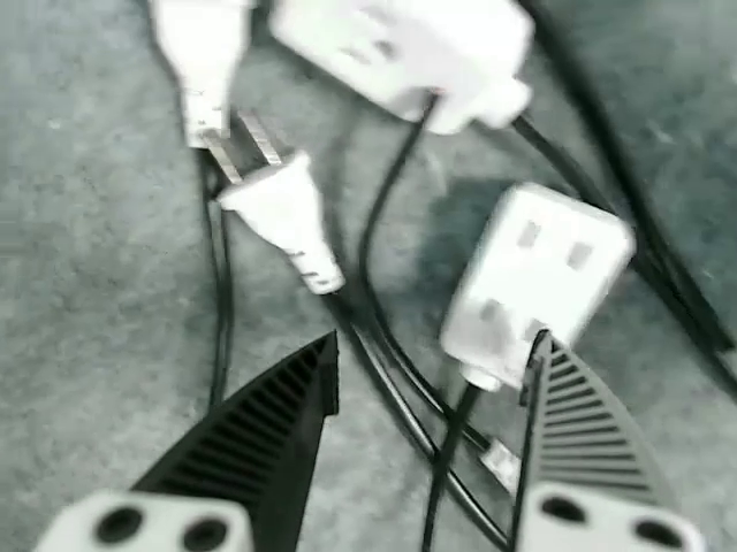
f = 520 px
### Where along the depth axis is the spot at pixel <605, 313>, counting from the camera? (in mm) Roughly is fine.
152

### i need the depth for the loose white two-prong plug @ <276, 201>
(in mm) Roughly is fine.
135

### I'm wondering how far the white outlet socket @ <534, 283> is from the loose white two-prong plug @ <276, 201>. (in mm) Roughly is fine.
69

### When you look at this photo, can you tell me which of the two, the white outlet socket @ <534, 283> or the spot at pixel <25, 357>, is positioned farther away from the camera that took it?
spot at pixel <25, 357>

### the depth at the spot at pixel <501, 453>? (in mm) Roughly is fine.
169

